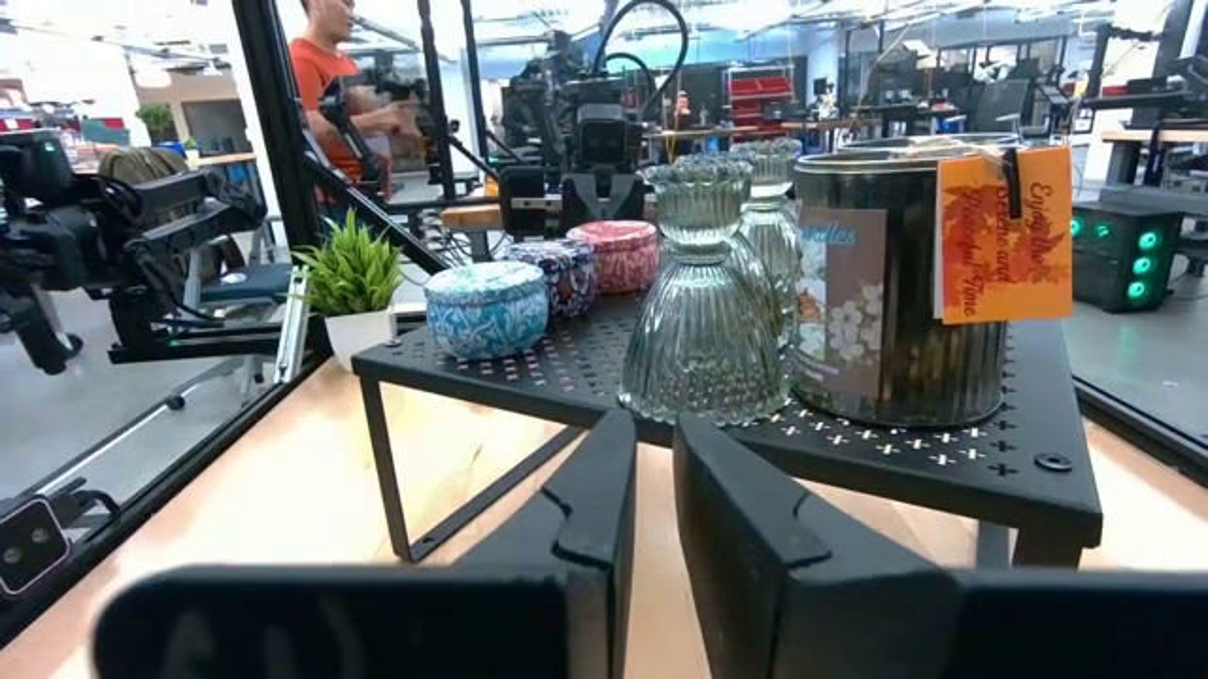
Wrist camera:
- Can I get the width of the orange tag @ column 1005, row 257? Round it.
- ~4 cm
